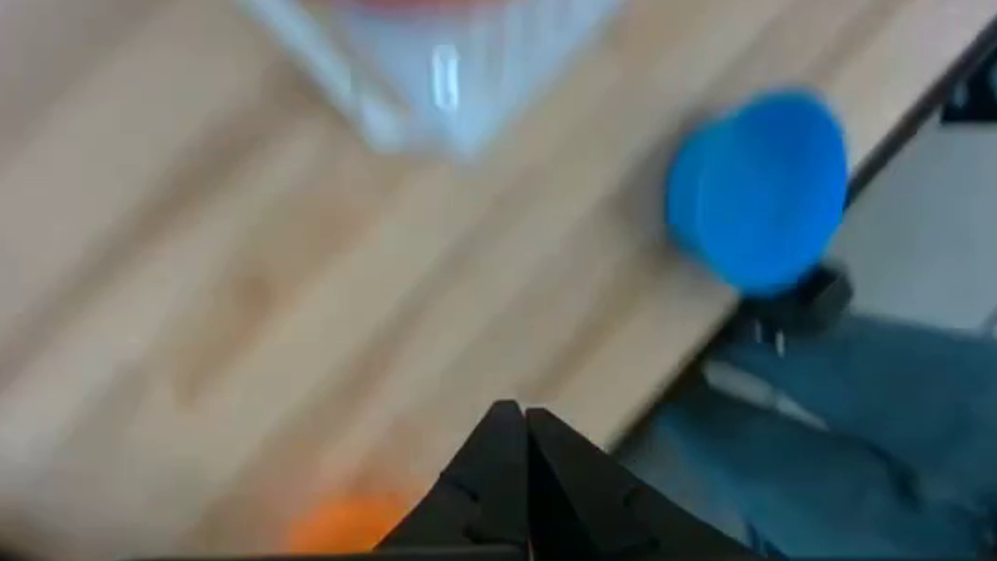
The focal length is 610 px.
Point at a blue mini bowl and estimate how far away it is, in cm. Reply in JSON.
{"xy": [757, 174], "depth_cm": 40.4}
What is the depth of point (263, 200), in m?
0.299
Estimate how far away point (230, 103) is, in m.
0.281
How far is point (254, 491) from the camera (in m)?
0.340
